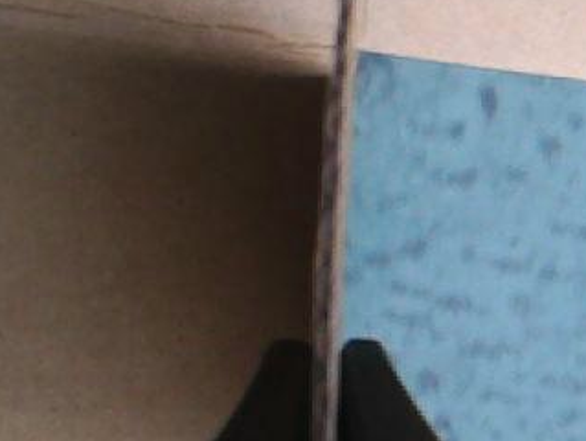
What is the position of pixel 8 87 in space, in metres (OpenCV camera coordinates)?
(-0.043, -0.020, 0.138)

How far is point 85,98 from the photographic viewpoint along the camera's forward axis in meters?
0.142

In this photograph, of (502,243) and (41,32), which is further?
(502,243)

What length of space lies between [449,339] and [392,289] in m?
0.016

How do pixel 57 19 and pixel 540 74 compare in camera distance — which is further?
pixel 540 74

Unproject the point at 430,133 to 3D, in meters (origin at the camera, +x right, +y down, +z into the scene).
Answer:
(0.025, -0.016, 0.160)

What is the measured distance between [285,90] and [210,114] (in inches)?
0.52

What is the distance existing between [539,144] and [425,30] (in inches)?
1.26

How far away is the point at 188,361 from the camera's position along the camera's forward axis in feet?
0.514

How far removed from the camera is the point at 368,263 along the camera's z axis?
162 millimetres

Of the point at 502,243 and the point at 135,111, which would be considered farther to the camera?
the point at 502,243

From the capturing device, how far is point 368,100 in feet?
0.509

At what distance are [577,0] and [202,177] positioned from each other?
0.248ft

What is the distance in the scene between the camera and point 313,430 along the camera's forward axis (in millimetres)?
98

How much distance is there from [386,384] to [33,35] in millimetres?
76

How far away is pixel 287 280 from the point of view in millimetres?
158

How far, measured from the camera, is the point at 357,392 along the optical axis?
10.3 cm

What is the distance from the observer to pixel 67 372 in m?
0.151

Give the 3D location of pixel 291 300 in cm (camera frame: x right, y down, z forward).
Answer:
(0.0, 1.4, 15.9)

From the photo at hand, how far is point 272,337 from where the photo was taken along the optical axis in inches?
6.29

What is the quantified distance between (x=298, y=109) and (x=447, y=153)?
0.097 feet
